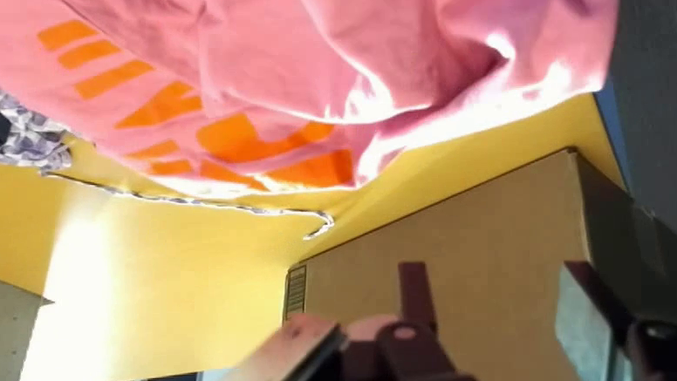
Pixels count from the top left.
Prompt: How far is the cardboard box at (476,244) away from the spot at pixel (83,183) (m)? Round it.
Response: 0.42 metres

Prompt: How far off is the spot at pixel (305,155) from the spot at pixel (20,221) (m)? Round it.
Response: 0.55 metres

Prompt: the cardboard box at (476,244) or the spot at pixel (20,221) nearer to camera
Response: the cardboard box at (476,244)

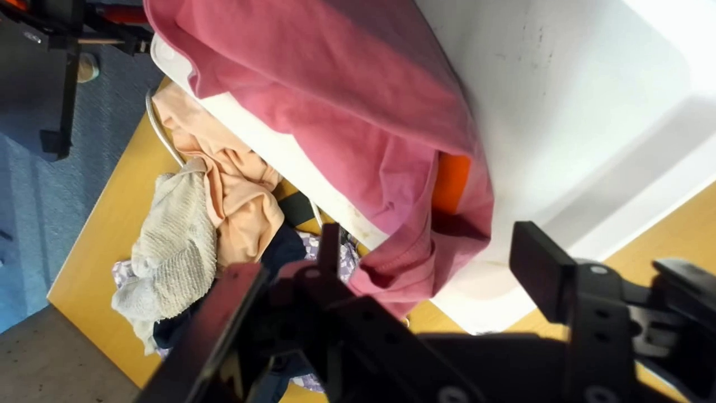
Prompt: How far is the spot at pixel (430,308) away from the spot at pixel (517,354) (m)? Round it.
Response: 0.41 metres

Prompt: How far off is the spot at pixel (367,218) from the spot at pixel (636,135) (m)? Round it.
Response: 0.18 metres

Prompt: the spot at pixel (313,177) or the spot at pixel (430,308) nearer to camera
Response: the spot at pixel (313,177)

